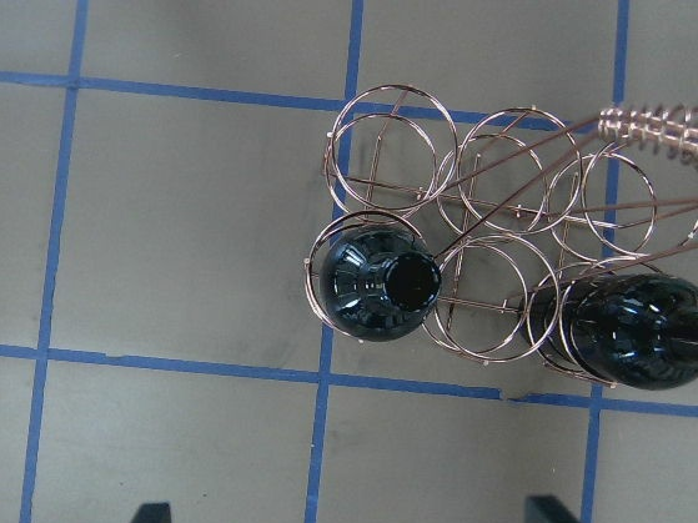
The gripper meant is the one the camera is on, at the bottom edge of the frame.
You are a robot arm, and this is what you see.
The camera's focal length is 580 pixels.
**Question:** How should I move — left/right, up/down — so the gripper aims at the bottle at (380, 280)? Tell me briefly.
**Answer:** About 0.9 inches to the right and 2.3 inches up.

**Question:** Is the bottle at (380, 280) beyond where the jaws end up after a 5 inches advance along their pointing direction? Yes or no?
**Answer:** no

